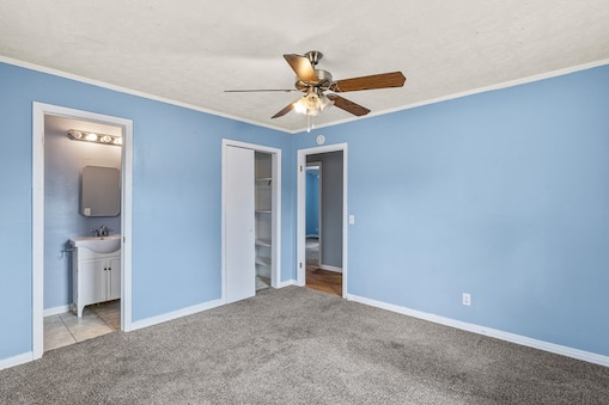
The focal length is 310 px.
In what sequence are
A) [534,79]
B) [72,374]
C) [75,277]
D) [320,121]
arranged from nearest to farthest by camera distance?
[72,374]
[534,79]
[75,277]
[320,121]

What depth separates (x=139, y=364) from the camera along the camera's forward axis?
2.48 meters

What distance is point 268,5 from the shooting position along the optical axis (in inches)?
71.4

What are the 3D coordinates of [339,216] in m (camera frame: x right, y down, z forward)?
(0.66, 0.28, 6.10)

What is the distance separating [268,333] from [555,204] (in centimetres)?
288

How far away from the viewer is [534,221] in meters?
2.91

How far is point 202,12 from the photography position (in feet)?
6.16

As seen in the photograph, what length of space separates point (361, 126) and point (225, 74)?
78.4 inches

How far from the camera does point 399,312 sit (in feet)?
12.4

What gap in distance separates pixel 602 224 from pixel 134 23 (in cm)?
379

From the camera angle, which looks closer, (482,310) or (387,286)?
(482,310)

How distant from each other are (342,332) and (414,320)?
0.90 m

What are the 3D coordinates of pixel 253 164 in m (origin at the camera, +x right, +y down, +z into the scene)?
(-0.73, -0.53, 4.37)

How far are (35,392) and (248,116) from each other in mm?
3361

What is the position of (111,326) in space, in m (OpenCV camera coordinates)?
(-2.04, 1.32, 3.23)

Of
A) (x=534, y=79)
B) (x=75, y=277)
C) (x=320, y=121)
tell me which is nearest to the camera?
(x=534, y=79)

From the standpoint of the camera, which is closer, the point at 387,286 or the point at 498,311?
the point at 498,311

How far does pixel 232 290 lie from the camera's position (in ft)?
13.5

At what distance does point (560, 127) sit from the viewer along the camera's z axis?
9.18ft

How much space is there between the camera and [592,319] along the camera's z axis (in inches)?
104

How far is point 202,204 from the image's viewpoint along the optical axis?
12.4 ft

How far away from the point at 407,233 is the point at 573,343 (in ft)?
5.55
